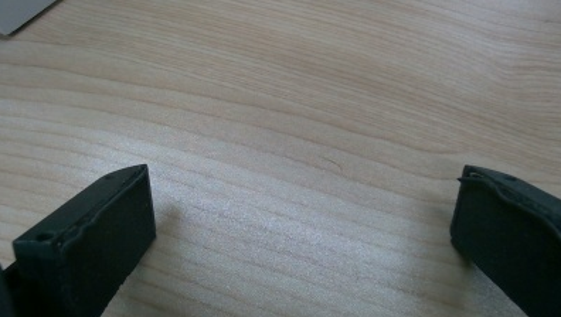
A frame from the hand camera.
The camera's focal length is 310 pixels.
Please tell me the depth of the spot at [339, 228] as seen from the camera.
Answer: 96 mm
I'd like to know which is nearer the camera: the spot at [517, 143] or the spot at [312, 304].
Answer: the spot at [312, 304]
Checking: how far is the spot at [432, 67] from my camera right now?
Answer: 126 mm
Which has the larger depth value, the spot at [169, 271] or the spot at [533, 51]?
Answer: the spot at [533, 51]
Tell me the distance from the viewpoint to the spot at [37, 36].
Answer: 131 mm
